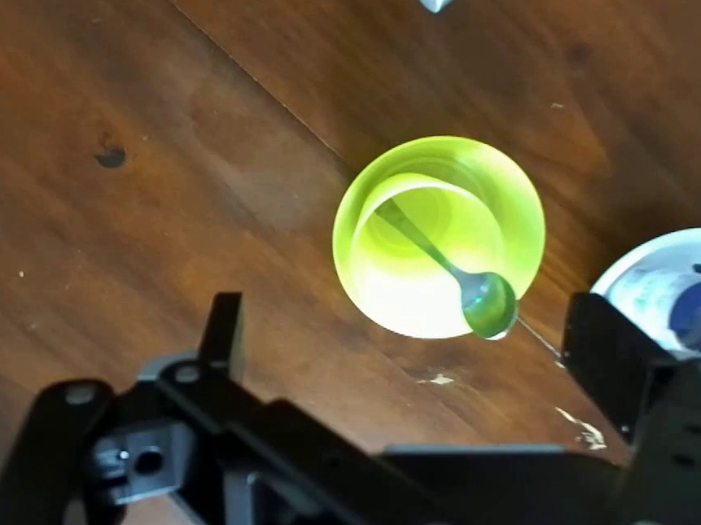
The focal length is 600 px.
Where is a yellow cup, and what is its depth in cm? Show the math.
Position in the image: (462, 190)
Edge pixels: (349, 295), (525, 175)
Size in pixels = √((525 - 349)² + (295 - 175)²) = 213 px
Physical size ≈ 12.0 cm
Distance = focal length × physical size / size in pixels = 600 × 12.0 / 213 = 33.8 cm
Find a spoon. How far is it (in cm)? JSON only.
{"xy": [488, 295], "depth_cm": 28.9}
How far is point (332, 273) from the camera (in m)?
0.400
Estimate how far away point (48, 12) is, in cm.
35.8
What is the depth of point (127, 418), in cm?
11.0
